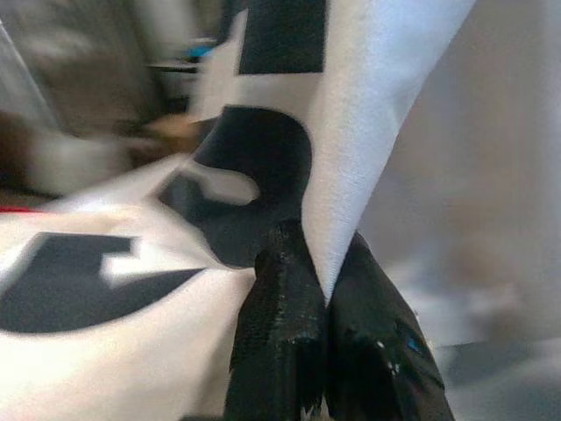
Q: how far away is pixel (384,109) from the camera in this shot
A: 0.061 m
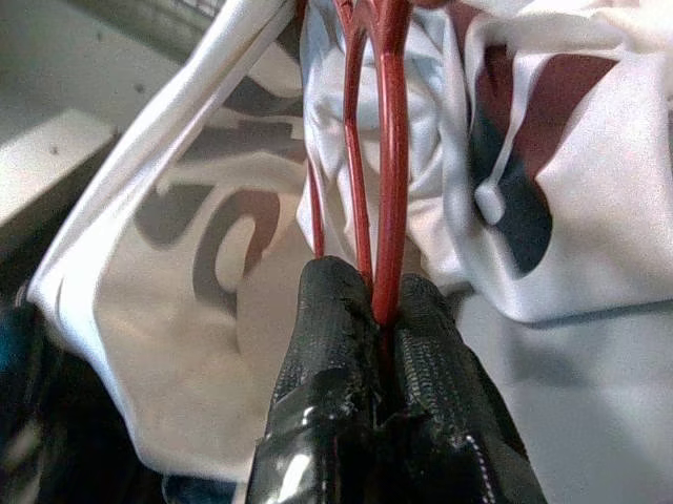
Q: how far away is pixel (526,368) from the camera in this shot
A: 0.162 m
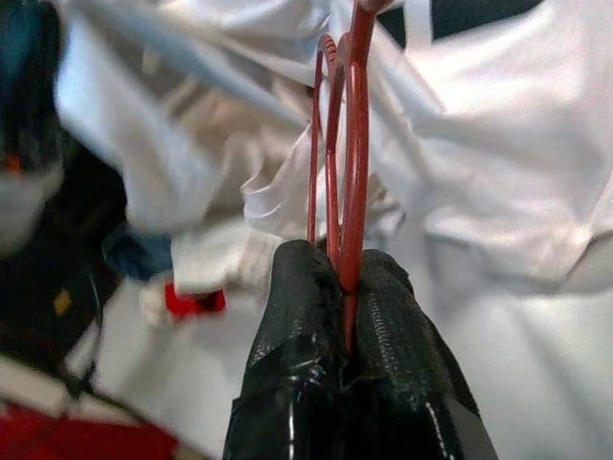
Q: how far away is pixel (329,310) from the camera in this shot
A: 0.065 m
